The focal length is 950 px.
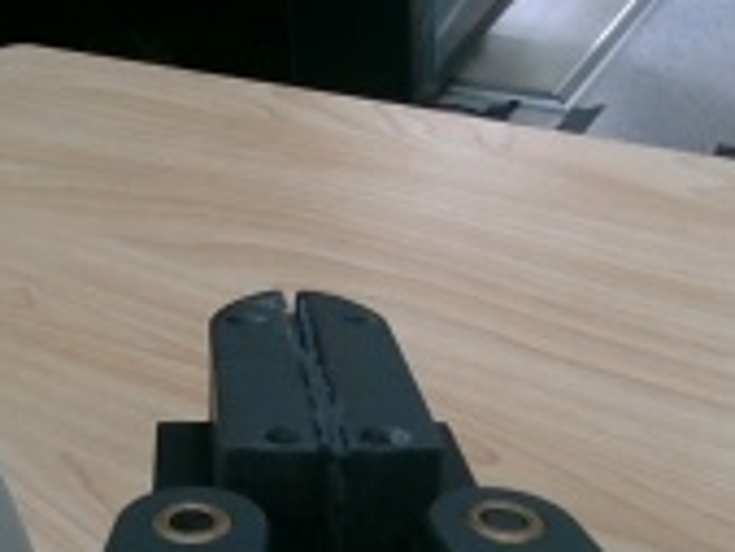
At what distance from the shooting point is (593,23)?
6.557 feet

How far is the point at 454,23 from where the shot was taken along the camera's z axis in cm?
175.4

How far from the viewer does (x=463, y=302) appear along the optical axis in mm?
345

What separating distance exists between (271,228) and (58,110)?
0.173 meters

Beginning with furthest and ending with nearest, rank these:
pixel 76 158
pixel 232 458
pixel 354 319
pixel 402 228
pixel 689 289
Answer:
pixel 76 158 → pixel 402 228 → pixel 689 289 → pixel 354 319 → pixel 232 458

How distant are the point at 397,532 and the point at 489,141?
1.175 feet

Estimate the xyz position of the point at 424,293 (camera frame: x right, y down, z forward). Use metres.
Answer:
(0.019, 0.007, 0.351)

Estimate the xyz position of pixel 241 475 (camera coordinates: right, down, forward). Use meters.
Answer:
(-0.011, 0.018, 0.081)

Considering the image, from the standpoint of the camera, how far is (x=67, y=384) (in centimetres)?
32.5

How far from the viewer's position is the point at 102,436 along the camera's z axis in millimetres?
305

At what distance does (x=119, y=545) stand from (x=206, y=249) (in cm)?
32.0

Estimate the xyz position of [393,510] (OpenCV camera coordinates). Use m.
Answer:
(0.002, 0.020, 0.082)

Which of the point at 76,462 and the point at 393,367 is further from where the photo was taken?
the point at 76,462

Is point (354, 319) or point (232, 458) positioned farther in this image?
point (354, 319)

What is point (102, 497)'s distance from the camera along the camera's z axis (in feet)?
0.929

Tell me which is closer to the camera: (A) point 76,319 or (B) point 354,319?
(B) point 354,319

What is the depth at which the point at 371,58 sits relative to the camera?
5.159 ft

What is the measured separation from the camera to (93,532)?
0.897ft

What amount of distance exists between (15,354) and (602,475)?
0.210 m

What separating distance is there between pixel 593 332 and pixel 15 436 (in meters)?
0.198

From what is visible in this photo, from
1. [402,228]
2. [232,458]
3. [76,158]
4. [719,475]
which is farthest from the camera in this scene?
[76,158]

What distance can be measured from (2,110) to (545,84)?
4.722 ft

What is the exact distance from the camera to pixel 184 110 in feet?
1.563
